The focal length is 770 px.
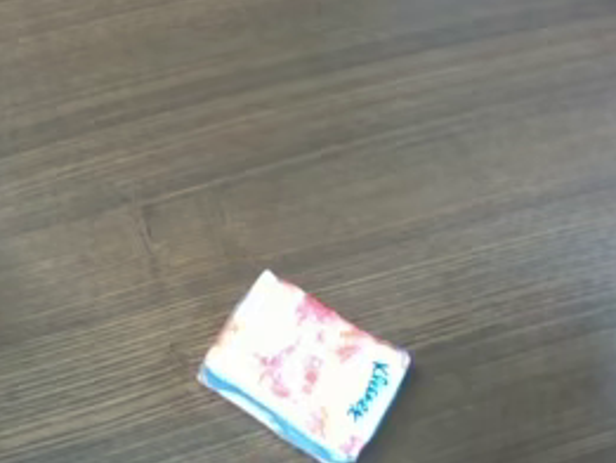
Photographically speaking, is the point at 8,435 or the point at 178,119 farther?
the point at 178,119

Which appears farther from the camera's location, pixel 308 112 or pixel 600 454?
pixel 308 112

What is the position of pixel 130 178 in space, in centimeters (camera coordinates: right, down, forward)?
(-8.6, -2.6, 36.6)

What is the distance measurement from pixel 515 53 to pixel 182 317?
24.1 cm

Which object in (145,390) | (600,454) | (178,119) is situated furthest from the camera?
(178,119)

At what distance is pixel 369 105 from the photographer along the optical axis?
0.415 meters

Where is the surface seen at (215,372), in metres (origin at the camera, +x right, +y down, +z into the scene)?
(-0.038, 0.057, 0.308)

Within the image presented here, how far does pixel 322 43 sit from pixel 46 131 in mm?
155

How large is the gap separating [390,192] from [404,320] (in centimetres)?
6.7

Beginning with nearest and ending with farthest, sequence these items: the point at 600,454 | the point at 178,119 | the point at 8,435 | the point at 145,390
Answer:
the point at 8,435, the point at 145,390, the point at 600,454, the point at 178,119

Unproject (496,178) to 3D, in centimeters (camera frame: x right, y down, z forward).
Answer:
(9.3, -2.5, 41.2)

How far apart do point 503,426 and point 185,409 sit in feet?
0.467

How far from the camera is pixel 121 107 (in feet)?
1.254

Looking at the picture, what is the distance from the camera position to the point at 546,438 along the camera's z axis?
0.356 meters

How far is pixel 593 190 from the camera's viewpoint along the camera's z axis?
422 mm

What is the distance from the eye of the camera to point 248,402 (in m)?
0.315

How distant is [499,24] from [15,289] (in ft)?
0.985

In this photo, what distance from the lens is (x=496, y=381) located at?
0.362 meters

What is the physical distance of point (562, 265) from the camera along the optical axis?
0.398m

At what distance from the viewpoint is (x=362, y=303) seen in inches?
14.35

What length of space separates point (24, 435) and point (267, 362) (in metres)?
0.107

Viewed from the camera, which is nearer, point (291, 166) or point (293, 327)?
point (293, 327)

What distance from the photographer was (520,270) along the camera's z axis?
1.284 ft
